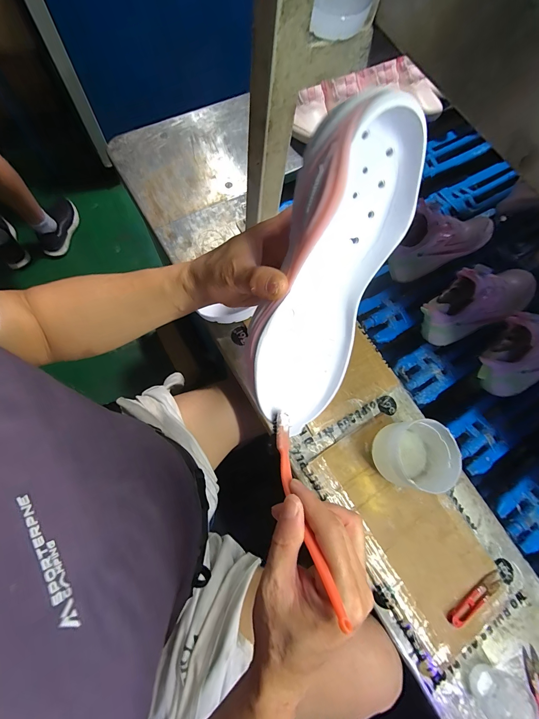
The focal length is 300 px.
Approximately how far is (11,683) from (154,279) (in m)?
0.29

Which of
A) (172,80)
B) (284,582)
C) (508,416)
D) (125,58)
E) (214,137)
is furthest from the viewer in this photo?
(172,80)

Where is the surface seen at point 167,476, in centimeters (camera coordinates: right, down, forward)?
(-11.8, 13.5, 35.0)

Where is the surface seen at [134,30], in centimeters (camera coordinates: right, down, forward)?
(-49.5, -120.6, 111.4)

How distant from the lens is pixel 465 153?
0.76 meters

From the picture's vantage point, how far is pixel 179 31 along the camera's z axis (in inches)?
46.08

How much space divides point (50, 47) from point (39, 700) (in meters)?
1.59

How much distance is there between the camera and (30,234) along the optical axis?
3.957 feet

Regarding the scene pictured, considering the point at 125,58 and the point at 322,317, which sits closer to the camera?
the point at 322,317

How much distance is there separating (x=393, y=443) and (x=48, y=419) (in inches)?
15.67

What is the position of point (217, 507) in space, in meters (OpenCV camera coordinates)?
(-0.099, 0.279, 0.572)

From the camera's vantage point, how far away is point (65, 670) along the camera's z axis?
6.34 inches

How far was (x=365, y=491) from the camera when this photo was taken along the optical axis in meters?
0.46

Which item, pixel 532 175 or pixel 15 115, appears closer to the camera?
pixel 532 175

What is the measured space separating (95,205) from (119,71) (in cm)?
53.0

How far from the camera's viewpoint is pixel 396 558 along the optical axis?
438 millimetres

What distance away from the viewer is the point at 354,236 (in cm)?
25.0

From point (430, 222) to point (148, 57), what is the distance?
1424mm

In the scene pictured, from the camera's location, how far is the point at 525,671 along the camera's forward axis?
1.373 feet

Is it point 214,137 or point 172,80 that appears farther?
point 172,80

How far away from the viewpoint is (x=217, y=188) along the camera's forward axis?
0.60 metres

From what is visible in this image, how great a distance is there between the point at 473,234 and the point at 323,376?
0.54 m

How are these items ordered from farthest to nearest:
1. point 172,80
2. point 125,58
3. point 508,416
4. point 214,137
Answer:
point 172,80 > point 125,58 > point 214,137 > point 508,416
